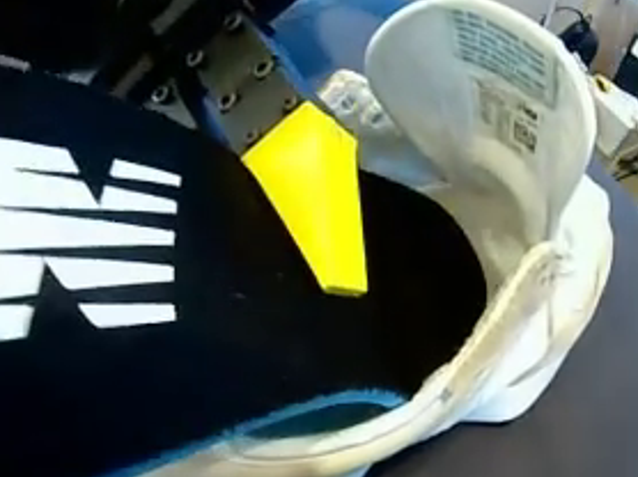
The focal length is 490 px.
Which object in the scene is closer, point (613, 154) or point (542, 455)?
point (542, 455)

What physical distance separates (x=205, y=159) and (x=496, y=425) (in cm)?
18.1

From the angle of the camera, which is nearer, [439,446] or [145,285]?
[145,285]

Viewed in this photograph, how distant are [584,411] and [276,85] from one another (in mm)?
215

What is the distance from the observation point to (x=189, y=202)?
0.263 ft

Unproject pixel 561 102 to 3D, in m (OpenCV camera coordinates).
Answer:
(0.062, -0.038, 0.111)

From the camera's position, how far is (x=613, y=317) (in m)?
0.261

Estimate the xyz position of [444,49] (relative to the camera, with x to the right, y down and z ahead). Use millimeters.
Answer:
(35, -55, 127)

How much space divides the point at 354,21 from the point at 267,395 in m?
0.520

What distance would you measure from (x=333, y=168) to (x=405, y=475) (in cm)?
14.0

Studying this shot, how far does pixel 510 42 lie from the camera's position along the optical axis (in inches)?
4.48

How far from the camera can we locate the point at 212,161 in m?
0.092

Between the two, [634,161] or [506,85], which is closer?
[506,85]

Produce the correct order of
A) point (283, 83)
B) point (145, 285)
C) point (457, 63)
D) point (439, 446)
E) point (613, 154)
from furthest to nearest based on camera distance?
point (613, 154) → point (439, 446) → point (457, 63) → point (283, 83) → point (145, 285)

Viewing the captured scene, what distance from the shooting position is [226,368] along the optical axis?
6.7 cm

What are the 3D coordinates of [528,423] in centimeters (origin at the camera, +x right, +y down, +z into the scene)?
(10.3, 8.2, 20.4)

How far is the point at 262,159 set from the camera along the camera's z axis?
10.4cm

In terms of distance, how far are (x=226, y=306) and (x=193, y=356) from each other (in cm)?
1.2

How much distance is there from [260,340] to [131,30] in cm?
11.1

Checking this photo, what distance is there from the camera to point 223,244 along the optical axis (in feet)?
0.266

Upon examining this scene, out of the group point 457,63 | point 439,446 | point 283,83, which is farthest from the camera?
point 439,446

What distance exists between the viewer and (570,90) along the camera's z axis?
0.107 metres

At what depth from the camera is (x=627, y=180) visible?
6.386 feet
